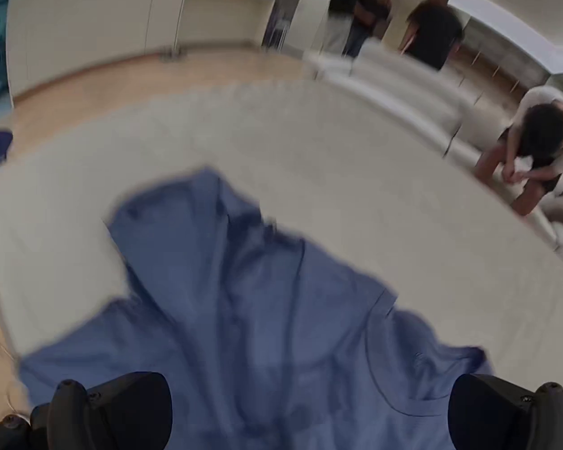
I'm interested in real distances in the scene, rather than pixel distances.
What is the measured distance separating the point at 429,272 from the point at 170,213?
35.7cm

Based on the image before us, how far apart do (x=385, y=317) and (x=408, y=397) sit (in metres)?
0.094

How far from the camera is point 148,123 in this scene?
0.443 metres

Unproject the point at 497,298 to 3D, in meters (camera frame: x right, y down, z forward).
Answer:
(0.381, 0.122, 0.327)

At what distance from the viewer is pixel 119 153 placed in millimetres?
363

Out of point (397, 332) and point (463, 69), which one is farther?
point (463, 69)

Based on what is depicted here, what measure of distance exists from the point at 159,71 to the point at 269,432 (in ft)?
9.182

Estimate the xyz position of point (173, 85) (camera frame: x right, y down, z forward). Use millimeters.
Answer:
(-921, -1178, 1843)

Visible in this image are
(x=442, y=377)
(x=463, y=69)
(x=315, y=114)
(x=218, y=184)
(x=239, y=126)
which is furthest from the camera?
(x=463, y=69)

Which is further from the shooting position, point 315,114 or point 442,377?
point 315,114

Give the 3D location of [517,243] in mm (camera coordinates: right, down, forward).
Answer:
(667, 33, 510)

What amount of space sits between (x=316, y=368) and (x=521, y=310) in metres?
0.452

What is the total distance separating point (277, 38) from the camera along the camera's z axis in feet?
13.621

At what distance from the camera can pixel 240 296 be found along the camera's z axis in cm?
23.5

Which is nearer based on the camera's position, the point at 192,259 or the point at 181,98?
the point at 192,259

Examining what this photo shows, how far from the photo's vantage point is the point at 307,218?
1.134 ft

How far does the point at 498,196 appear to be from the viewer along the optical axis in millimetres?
1323

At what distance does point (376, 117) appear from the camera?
823 mm

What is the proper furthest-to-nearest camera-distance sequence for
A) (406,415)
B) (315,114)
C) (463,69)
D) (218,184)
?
(463,69) > (315,114) > (218,184) > (406,415)

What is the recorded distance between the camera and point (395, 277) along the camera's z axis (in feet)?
1.003

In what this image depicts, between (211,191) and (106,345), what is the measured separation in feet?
0.674

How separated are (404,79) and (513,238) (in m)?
1.989

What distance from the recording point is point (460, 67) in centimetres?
373.9
